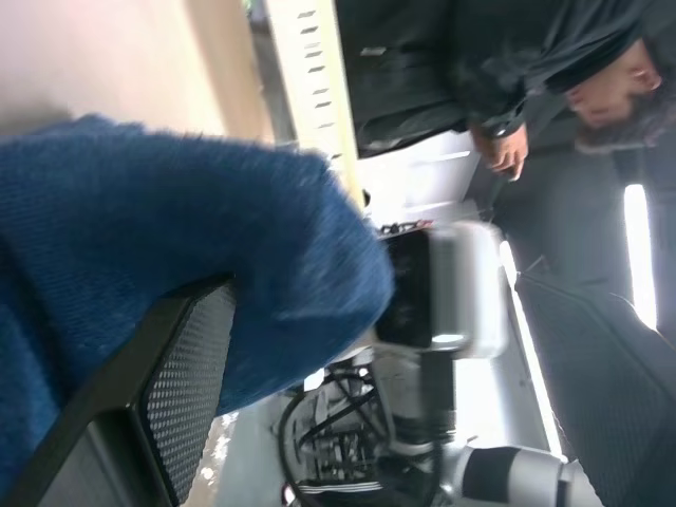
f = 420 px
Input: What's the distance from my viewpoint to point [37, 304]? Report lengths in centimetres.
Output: about 8.2 cm
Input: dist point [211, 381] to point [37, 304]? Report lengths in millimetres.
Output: about 38 mm
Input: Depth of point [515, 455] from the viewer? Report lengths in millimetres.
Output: about 304 mm
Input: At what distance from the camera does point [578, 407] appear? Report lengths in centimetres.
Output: about 7.5 cm
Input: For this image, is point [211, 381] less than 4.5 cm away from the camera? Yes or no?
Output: no
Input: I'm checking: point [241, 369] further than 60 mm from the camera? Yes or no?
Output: yes
